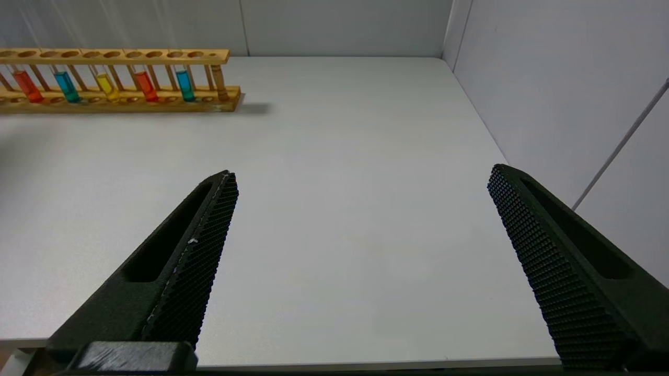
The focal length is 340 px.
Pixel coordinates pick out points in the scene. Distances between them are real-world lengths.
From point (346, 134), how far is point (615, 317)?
1.563ft

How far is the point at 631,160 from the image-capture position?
1.020 feet

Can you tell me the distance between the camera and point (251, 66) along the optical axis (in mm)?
725

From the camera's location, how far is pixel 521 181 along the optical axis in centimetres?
11.2

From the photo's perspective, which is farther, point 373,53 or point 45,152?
point 373,53

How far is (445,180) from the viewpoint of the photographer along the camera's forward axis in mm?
455

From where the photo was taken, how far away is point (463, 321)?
29.2 centimetres

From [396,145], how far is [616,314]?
1.495 feet

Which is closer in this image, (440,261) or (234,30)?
(440,261)

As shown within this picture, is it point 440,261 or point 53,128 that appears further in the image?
point 53,128

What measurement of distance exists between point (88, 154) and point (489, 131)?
586 millimetres

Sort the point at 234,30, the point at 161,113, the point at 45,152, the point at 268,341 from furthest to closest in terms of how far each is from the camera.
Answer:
the point at 234,30 → the point at 161,113 → the point at 45,152 → the point at 268,341

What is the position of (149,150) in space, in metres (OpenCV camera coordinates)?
(-0.253, -0.056, 0.456)

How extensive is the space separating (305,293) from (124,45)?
71.7 cm

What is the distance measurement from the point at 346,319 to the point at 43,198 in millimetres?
334

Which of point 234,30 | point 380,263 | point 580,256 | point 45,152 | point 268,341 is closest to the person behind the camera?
point 580,256

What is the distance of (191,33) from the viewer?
0.71 meters

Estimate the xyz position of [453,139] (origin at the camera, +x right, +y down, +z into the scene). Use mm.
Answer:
(185, -85, 539)

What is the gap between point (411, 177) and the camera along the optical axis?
45.5 centimetres

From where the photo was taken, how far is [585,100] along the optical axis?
1.192 ft

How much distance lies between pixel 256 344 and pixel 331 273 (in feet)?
0.31

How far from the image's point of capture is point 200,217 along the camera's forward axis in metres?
0.09

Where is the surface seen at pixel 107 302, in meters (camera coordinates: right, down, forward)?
(-0.044, 0.021, 0.064)
